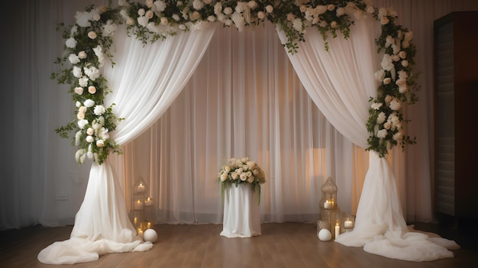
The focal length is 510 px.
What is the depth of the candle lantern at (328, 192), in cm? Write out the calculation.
Endpoints: (329, 176), (328, 209)
Actual span ≈ 40.3 cm
Span in pixels = √((329 − 328)² + (209 − 176)²) = 33 px
Depth = focal length × actual span / span in pixels = 510 × 40.3 / 33 = 622.8 cm
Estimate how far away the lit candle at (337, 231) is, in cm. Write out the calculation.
Endpoints: (337, 222), (337, 238)
Actual span ≈ 17.7 cm
Span in pixels = 238 − 222 = 16 px
Depth = focal length × actual span / span in pixels = 510 × 17.7 / 16 = 564.2 cm
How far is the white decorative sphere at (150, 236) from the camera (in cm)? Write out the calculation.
Endpoints: (142, 235), (157, 235)
Actual span ≈ 16.7 cm
Span in pixels = 157 − 142 = 15 px
Depth = focal length × actual span / span in pixels = 510 × 16.7 / 15 = 567.8 cm
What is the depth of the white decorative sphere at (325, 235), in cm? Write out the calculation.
Endpoints: (317, 235), (331, 235)
Actual span ≈ 15.9 cm
Span in pixels = 331 − 317 = 14 px
Depth = focal length × actual span / span in pixels = 510 × 15.9 / 14 = 579.2 cm
